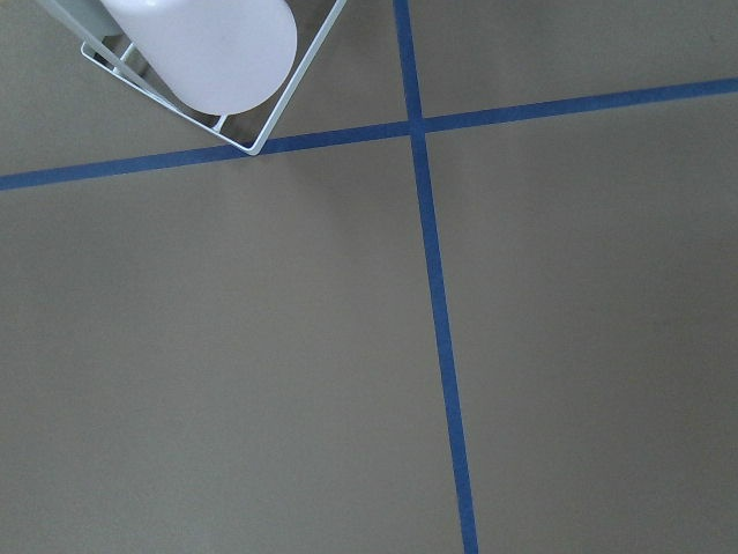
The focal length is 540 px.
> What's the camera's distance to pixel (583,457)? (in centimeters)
36.4 cm
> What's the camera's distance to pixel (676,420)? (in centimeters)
36.3 cm
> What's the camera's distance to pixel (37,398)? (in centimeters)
37.1 cm
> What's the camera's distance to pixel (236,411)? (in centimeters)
36.8 cm
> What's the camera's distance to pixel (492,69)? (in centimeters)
36.5 cm
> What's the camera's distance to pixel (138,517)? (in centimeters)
37.0 cm
